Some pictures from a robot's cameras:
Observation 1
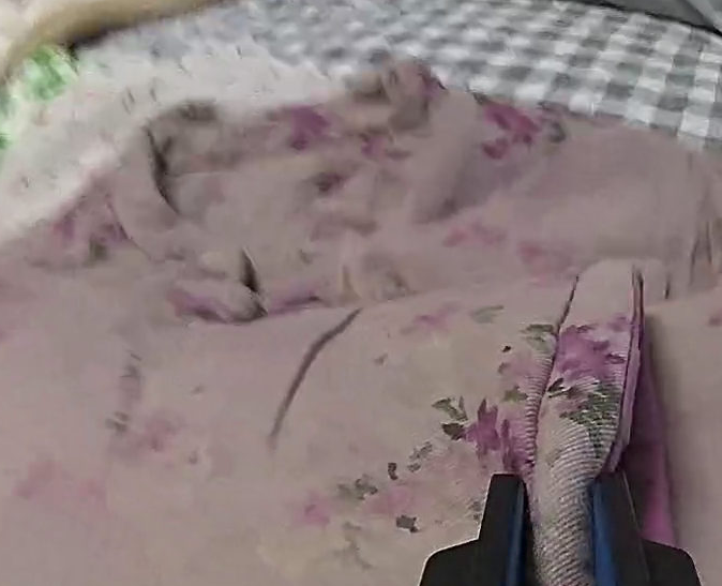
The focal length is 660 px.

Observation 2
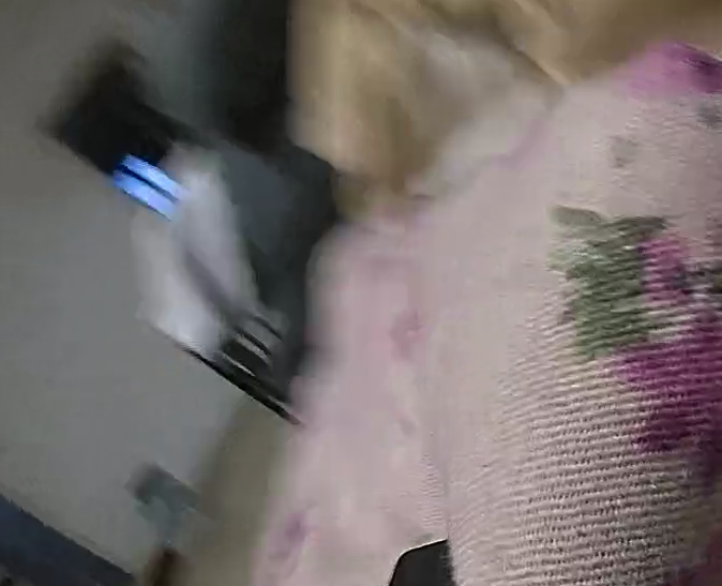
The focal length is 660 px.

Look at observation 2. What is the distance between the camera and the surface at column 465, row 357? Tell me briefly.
About 0.086 m.
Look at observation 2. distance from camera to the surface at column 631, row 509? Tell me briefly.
Approximately 0.064 m.
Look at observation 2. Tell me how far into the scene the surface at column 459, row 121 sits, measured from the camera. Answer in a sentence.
It's about 0.655 m away.
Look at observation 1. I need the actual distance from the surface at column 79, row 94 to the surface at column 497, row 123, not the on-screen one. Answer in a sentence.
That's roughly 0.351 m.
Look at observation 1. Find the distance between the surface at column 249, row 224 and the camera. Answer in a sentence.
It's roughly 0.313 m from the lens.
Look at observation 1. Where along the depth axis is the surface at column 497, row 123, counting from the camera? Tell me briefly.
Depth: 0.268 m.
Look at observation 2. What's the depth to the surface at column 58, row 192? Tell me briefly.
Around 2.904 m.
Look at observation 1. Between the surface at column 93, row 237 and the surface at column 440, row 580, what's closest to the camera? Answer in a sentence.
The surface at column 440, row 580 is closer.
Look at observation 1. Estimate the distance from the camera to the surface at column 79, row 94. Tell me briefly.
0.464 m or so.
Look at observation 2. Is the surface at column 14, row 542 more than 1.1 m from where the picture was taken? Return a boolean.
True
